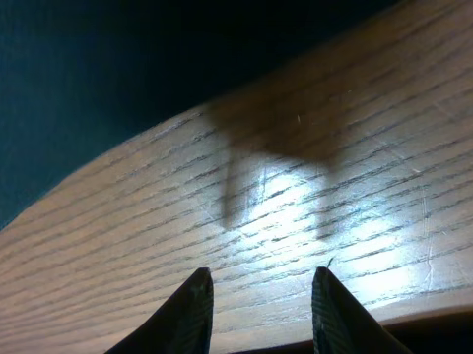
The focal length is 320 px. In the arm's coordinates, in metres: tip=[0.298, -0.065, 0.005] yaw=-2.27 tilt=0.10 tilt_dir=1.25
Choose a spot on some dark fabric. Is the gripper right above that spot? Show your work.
Dark fabric: at (76, 70)
Spot straight below the gripper: (268, 250)
Error right in the picture ~ -0.054 m
Error up in the picture ~ 0.060 m
Picture right, in the arm's axes = (cos(yaw), sin(yaw)) = (cos(-2.27), sin(-2.27)) = (-0.644, -0.765)
Picture up, in the arm's axes = (-sin(yaw), cos(yaw)) = (0.765, -0.644)
Move = error right * picture right + error up * picture up = -0.054 * (-0.644, -0.765) + 0.060 * (0.765, -0.644) = (0.081, 0.003) m
New position = tip + move = (0.298, -0.065) + (0.081, 0.003) = (0.379, -0.062) m
Distance to move = sqrt(0.081**2 + 0.003**2) = 0.081 m
Lined up (within 0.02 m)? 0.081 >= 0.02, so no
